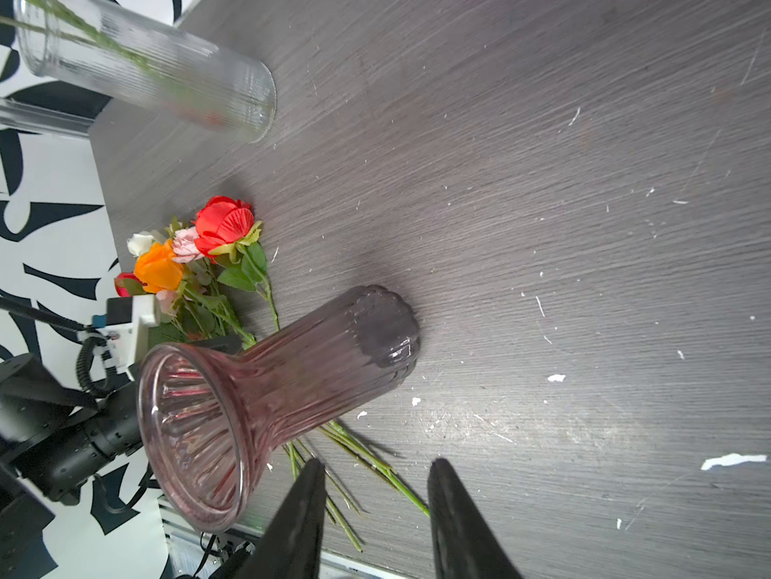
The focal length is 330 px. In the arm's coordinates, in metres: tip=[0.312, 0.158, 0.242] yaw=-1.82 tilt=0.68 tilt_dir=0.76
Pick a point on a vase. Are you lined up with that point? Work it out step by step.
Vase: pixel (103, 48)
Where the gripper would land if lowered vertically: (526, 316)
Gap right in the image ~ -0.305 m
Gap up in the image ~ 0.208 m
Image right, in the arm's axes = (cos(yaw), sin(yaw)) = (cos(-1.82), sin(-1.82)) = (-0.247, -0.969)
Image up, in the arm's axes = (-sin(yaw), cos(yaw)) = (0.969, -0.247)
Move = gap right * image right + gap up * image up = -0.305 * (-0.247, -0.969) + 0.208 * (0.969, -0.247) = (0.277, 0.244) m
Target = tip + move = (0.312, 0.158) + (0.277, 0.244) = (0.589, 0.402) m
Length of the move = sqrt(0.277**2 + 0.244**2) = 0.369 m
Lined up (within 0.02 m)? 0.369 >= 0.02, so no
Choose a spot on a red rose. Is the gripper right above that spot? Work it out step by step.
Red rose: pixel (226, 218)
Where the gripper would land if lowered vertically: (526, 316)
Gap right in the image ~ -0.339 m
Gap up in the image ~ 0.084 m
Image right, in the arm's axes = (cos(yaw), sin(yaw)) = (cos(-1.82), sin(-1.82)) = (-0.247, -0.969)
Image up, in the arm's axes = (-sin(yaw), cos(yaw)) = (0.969, -0.247)
Move = gap right * image right + gap up * image up = -0.339 * (-0.247, -0.969) + 0.084 * (0.969, -0.247) = (0.165, 0.308) m
Target = tip + move = (0.312, 0.158) + (0.165, 0.308) = (0.477, 0.466) m
Length of the move = sqrt(0.165**2 + 0.308**2) = 0.349 m
Lined up (within 0.02 m)? 0.349 >= 0.02, so no
